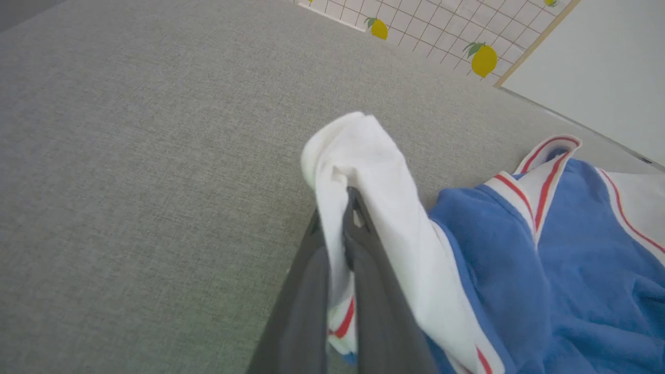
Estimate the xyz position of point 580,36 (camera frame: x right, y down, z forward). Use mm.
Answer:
(819, -469, 788)

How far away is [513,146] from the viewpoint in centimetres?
25.3

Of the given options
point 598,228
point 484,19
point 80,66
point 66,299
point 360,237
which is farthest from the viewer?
point 484,19

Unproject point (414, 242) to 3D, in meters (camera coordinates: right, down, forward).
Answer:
(0.034, 0.027, 0.105)

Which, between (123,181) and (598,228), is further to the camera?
(598,228)

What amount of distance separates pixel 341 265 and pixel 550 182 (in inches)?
7.95

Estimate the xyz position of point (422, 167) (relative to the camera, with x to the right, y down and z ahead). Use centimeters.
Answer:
(7.1, -0.8, 19.8)

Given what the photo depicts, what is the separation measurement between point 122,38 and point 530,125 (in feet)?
1.40

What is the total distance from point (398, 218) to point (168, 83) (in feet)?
0.62

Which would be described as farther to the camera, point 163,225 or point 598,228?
point 598,228

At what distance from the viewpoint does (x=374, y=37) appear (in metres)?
0.31

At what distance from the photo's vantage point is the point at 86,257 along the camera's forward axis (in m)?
0.12

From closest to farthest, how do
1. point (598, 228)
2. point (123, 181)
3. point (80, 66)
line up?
point (123, 181) < point (80, 66) < point (598, 228)

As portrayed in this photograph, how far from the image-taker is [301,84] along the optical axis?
8.45 inches

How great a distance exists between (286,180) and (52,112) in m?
0.15

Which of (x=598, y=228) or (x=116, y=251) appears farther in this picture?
(x=598, y=228)

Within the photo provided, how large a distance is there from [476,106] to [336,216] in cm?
27.3

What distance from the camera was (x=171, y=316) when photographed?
0.12 meters

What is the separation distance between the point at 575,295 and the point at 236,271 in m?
0.23

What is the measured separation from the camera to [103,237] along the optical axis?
12.4 centimetres

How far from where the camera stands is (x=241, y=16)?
25.5cm

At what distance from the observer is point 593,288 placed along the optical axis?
0.590 ft

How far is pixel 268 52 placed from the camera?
229mm
